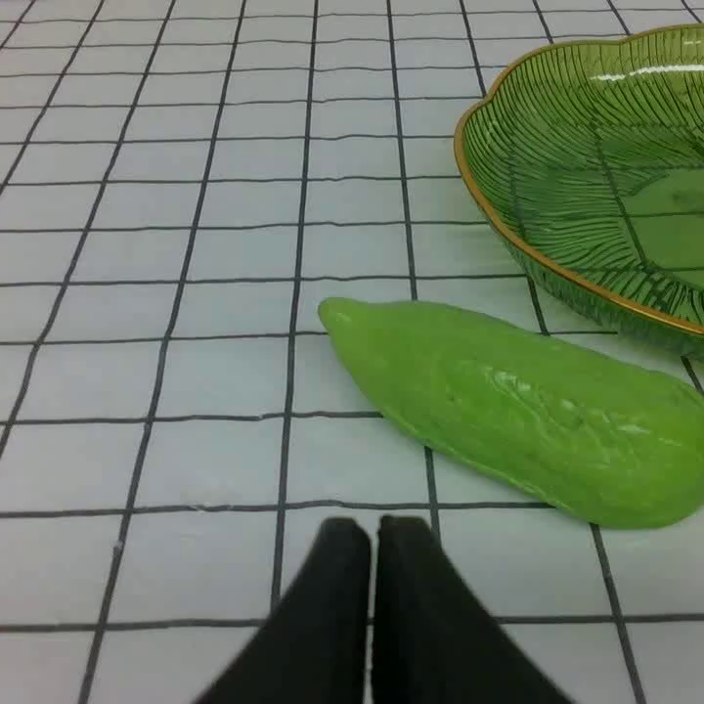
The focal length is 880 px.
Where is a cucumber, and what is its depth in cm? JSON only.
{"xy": [528, 415], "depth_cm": 24.9}
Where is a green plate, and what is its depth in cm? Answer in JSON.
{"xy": [507, 176], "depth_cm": 39.1}
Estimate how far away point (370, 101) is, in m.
0.47
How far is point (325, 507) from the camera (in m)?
0.27
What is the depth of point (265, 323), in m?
0.34
